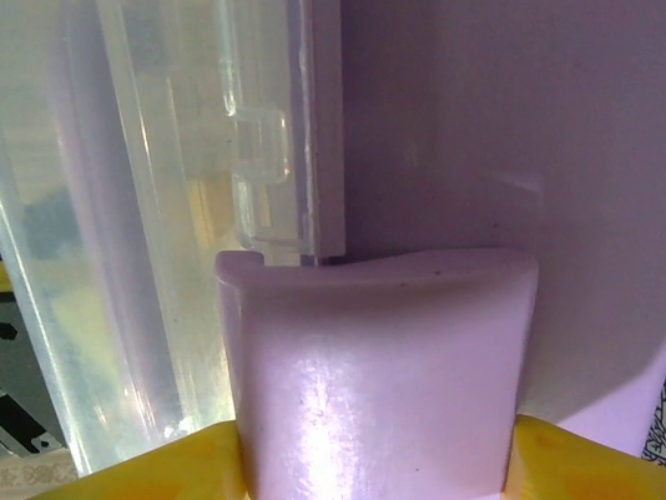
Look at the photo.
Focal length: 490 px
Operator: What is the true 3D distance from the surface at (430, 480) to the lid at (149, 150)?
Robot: 2.8 inches
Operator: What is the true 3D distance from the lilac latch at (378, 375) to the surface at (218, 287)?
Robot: 1.0 inches
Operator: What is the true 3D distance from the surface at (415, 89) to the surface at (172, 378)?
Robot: 3.0 inches
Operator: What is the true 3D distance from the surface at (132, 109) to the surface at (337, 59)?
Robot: 1.4 inches
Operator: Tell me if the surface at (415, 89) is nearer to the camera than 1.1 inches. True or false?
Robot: false
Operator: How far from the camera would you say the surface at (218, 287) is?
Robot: 2.8 inches
